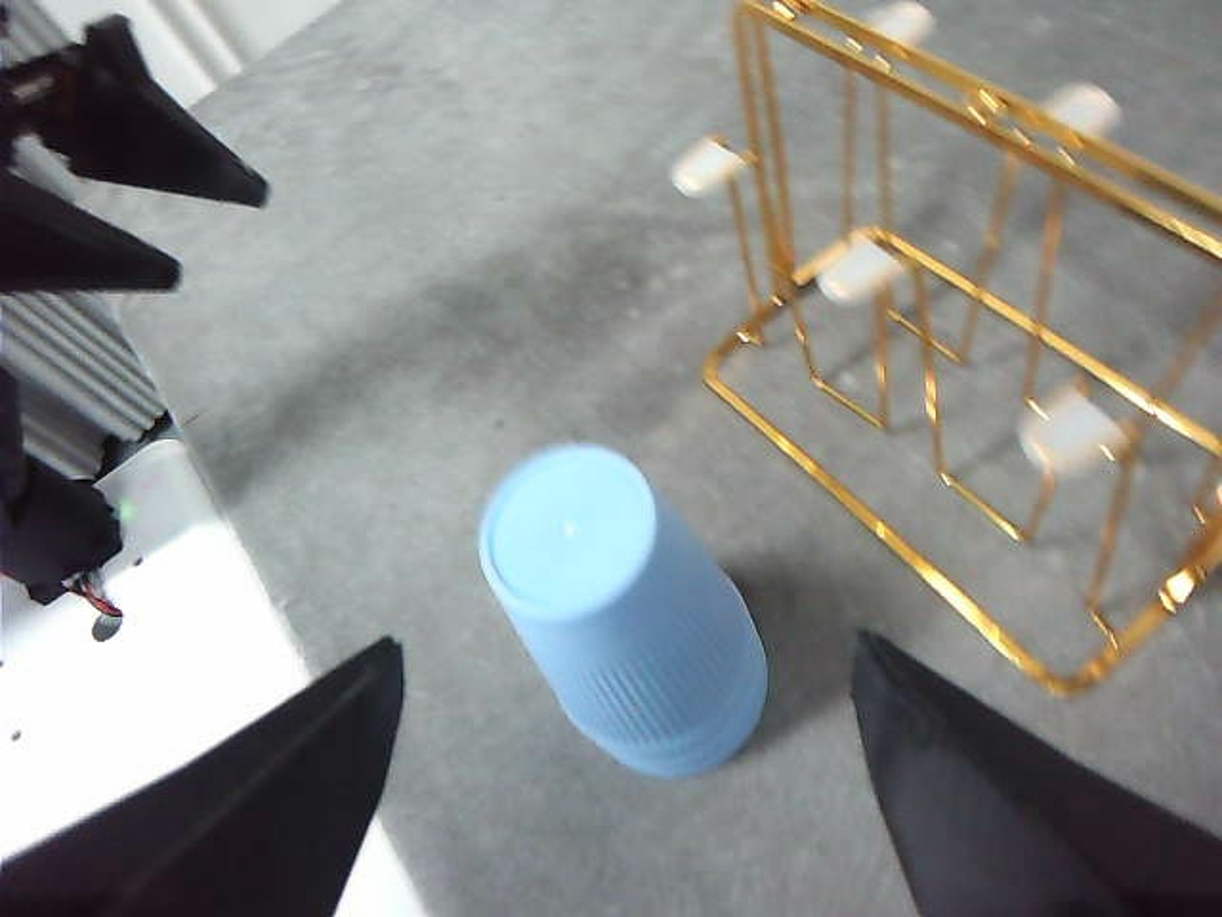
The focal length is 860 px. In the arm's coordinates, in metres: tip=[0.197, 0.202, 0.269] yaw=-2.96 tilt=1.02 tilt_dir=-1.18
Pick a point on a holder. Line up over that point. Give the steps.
Holder: pixel (955, 287)
Going straight down, the gripper lands at: (829, 913)
Gap right in the image ≈ 0.100 m
Gap up in the image ≈ 0.280 m
Image right, in the arm's axes = (cos(yaw), sin(yaw)) = (cos(-2.96), sin(-2.96)) = (-0.984, -0.181)
Image up, in the arm's axes = (-sin(yaw), cos(yaw)) = (0.181, -0.984)
Move = gap right · image right + gap up · image up = 0.100 · (-0.984, -0.181) + 0.280 · (0.181, -0.984) = (-0.048, -0.294) m
Goal = tip + move = (0.197, 0.202) + (-0.048, -0.294) = (0.149, -0.092) m
Length of the move = √((-0.048)² + (-0.294)²) = 0.298 m
Lined up already (within 0.02 m)? 0.298 ≥ 0.02, so no
